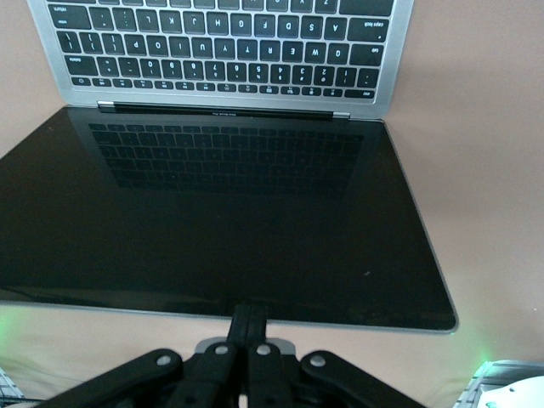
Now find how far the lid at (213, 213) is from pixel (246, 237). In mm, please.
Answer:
Looks like 28 mm.
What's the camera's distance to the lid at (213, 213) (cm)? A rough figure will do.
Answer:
It's about 19 cm away.
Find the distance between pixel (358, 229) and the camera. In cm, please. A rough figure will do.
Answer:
Pixel (358, 229) sits about 19 cm away.
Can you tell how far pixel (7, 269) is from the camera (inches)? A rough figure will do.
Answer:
I'd estimate 6 in.
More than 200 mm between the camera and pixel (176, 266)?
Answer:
no
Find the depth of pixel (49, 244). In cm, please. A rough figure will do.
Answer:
Depth: 17 cm.
